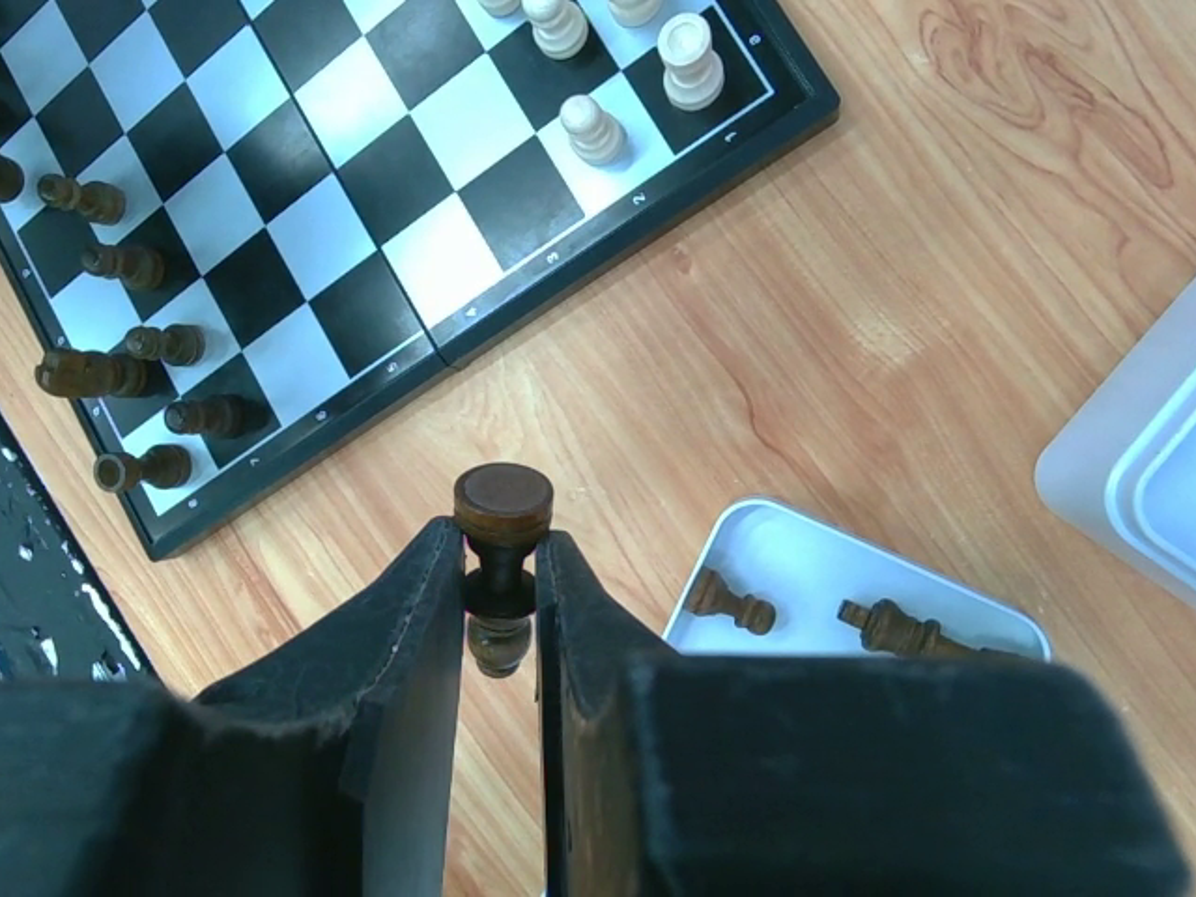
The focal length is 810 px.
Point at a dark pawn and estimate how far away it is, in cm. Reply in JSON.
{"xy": [163, 468], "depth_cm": 28.7}
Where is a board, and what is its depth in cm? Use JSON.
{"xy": [372, 210], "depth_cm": 26.9}
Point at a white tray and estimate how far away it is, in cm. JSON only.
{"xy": [785, 559], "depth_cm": 25.1}
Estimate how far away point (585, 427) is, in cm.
26.9
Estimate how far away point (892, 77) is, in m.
0.237
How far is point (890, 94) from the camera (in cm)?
23.7
